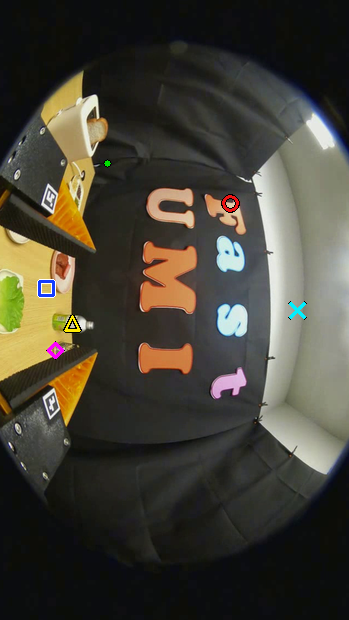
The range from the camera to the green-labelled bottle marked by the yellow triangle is 0.499 metres.
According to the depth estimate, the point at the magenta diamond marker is 0.483 metres from the camera.
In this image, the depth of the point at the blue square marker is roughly 0.446 metres.
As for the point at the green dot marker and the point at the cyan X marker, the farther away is the point at the cyan X marker.
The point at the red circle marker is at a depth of 1.107 metres.
